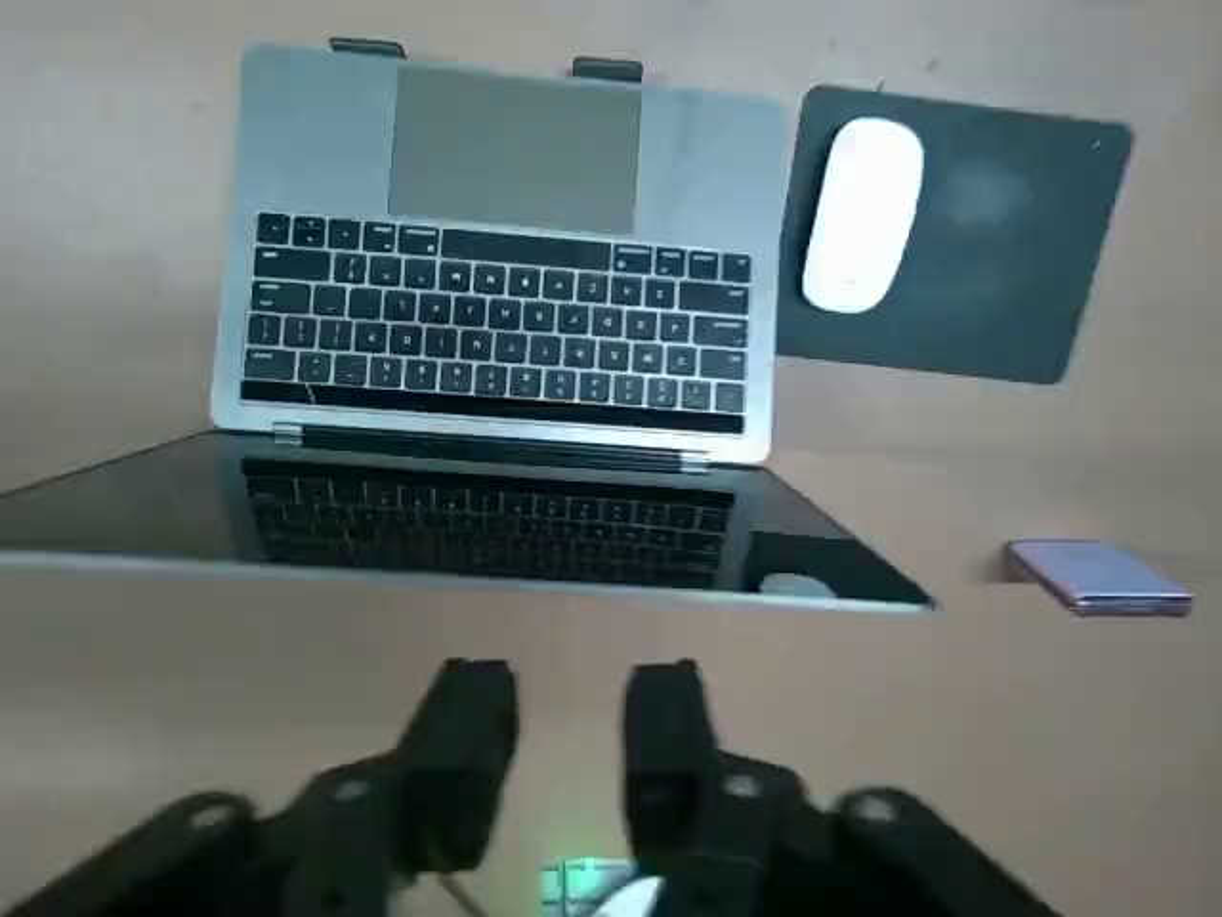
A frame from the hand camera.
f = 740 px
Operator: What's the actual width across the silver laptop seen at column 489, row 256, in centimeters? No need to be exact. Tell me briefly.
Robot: The silver laptop seen at column 489, row 256 has a width of 20 centimeters.
